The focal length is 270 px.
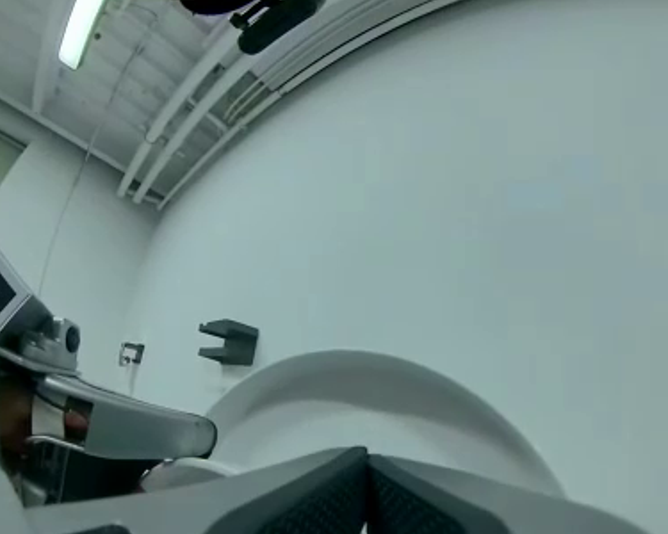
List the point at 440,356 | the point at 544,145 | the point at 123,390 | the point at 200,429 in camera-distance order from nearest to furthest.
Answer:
the point at 200,429
the point at 440,356
the point at 544,145
the point at 123,390

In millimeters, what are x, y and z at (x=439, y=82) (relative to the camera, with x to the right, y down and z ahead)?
(291, -560, 708)

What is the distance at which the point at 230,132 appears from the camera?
67.48 inches

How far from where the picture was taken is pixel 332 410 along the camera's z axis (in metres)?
0.192

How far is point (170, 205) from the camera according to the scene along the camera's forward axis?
2.295 m

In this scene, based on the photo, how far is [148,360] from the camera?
117.2 cm

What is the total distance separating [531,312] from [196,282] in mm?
1168

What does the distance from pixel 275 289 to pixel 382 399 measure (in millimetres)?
562

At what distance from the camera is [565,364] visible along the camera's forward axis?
0.246 meters

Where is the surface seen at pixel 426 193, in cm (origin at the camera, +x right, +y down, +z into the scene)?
(18.5, -15.5, 53.0)

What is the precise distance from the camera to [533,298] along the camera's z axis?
0.310 m

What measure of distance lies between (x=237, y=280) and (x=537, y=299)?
0.805 meters

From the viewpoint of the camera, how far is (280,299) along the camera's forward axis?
0.664 metres

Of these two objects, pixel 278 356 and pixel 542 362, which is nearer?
pixel 542 362

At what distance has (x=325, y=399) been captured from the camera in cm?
20.0

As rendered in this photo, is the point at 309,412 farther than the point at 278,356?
No

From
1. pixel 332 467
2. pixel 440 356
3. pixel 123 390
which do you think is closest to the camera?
pixel 332 467

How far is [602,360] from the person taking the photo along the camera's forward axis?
21.7 cm

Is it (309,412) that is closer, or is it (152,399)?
(309,412)

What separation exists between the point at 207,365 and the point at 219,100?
1.660 m

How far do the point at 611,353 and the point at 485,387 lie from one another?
0.172 m

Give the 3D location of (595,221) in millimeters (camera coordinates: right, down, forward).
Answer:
(379, -87, 294)

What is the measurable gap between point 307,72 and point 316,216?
106.6cm
